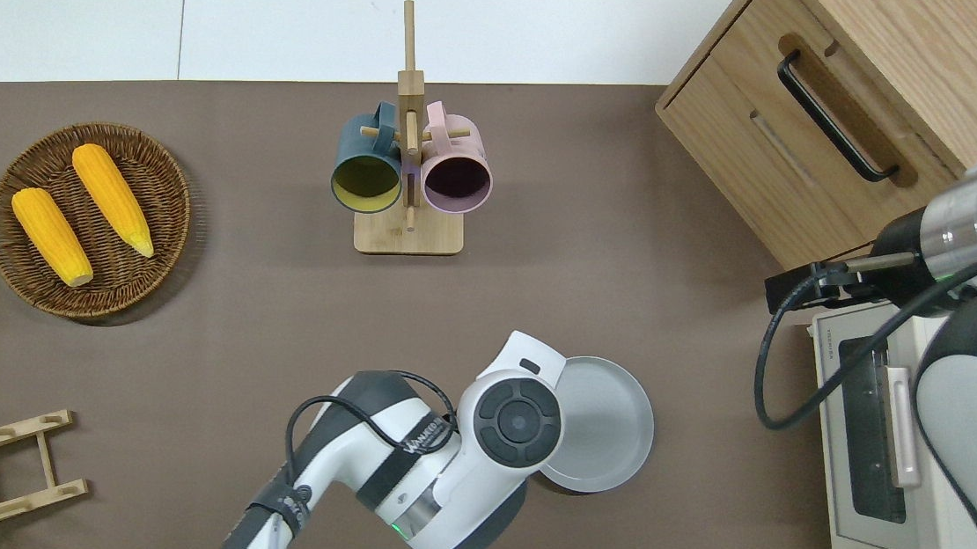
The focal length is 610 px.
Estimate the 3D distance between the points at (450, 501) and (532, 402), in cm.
10.1
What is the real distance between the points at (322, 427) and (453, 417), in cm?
29.6
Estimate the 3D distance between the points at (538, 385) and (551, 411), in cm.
2.2
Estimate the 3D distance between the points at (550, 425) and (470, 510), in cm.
9.2
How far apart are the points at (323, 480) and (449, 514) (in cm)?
10.1
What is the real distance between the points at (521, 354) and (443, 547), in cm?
21.1
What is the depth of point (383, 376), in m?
0.516
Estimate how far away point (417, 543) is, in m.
0.492
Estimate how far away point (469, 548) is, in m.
0.484
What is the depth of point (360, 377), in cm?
51.6
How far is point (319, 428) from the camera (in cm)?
48.4
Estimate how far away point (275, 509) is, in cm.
43.7
